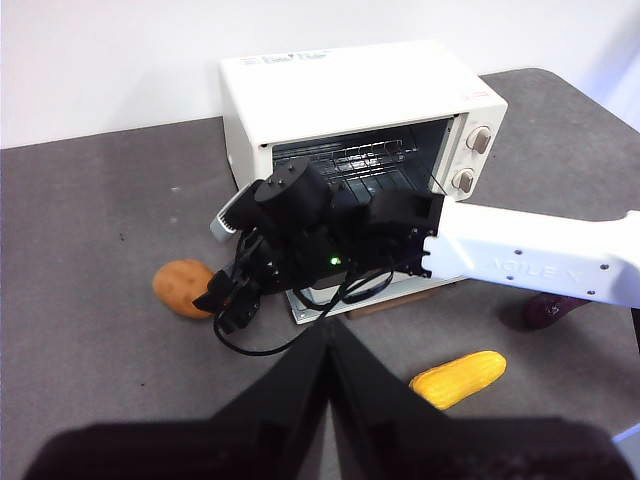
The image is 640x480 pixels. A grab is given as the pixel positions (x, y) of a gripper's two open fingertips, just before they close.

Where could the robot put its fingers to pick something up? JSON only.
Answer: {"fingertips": [[444, 360], [475, 405]]}

